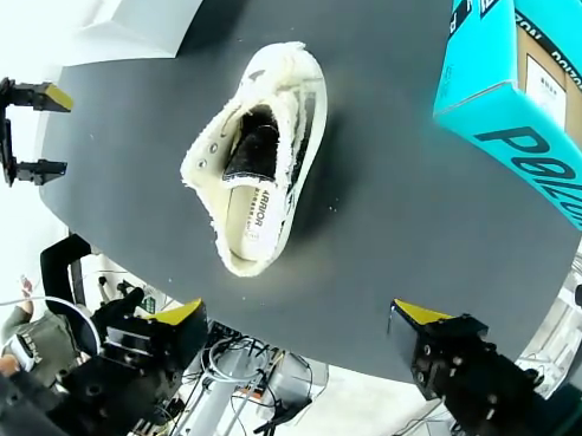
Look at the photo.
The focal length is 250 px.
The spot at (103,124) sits 31.9 cm from the camera.
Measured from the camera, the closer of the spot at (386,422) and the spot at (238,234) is the spot at (238,234).
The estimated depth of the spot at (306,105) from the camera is 22.4 cm.
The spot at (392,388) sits 116.0 cm from the camera.
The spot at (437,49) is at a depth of 22.4 cm.
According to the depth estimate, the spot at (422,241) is 27.7 cm from the camera.
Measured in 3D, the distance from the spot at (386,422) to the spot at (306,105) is 199.3 cm.
